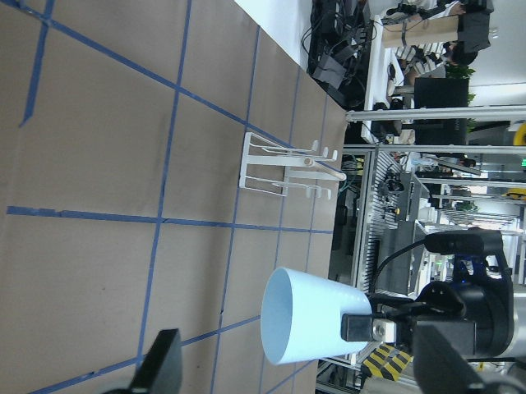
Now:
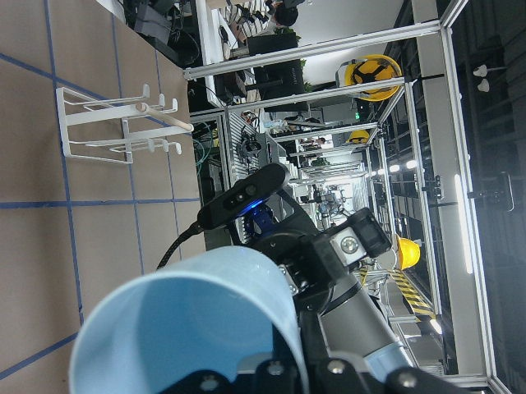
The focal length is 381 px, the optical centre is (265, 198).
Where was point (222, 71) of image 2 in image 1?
[382, 118]
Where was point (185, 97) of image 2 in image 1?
[342, 137]
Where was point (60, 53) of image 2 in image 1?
[254, 103]
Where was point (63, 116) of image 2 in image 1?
[246, 156]
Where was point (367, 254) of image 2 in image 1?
moved
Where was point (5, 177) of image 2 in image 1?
[198, 201]
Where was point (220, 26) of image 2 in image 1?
[390, 64]
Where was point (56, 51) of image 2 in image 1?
[252, 101]
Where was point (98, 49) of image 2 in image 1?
[282, 98]
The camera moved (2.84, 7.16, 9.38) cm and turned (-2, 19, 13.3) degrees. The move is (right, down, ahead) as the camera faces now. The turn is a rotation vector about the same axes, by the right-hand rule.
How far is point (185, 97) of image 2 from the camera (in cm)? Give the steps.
In image 1: (342, 137)
Lens distortion: small
Corrected for the turn = (342, 137) rotated by (2, -19, -13.3) degrees = (198, 122)
Disparity in y = 122 - 97 = 25 px
Pixels from centre = 122 - 198 = -76 px
Depth = (focal length * move down - pixels from centre * move ahead) / disparity = (381 * 7.16 - (-76) * 9.38) / 25 = (2727.96 - (-712.88)) / 25 = 3440.84 / 25 = 137.6 cm
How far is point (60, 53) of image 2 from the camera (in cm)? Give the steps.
In image 1: (254, 103)
Lens distortion: small
Corrected for the turn = (254, 103) rotated by (2, -19, -13.3) degrees = (96, 102)
Disparity in y = 102 - 53 = 49 px
Pixels from centre = 102 - 198 = -96 px
Depth = (focal length * move down - pixels from centre * move ahead) / disparity = (381 * 7.16 - (-96) * 9.38) / 49 = (2727.96 - (-900.48)) / 49 = 3628.44 / 49 = 74.0 cm
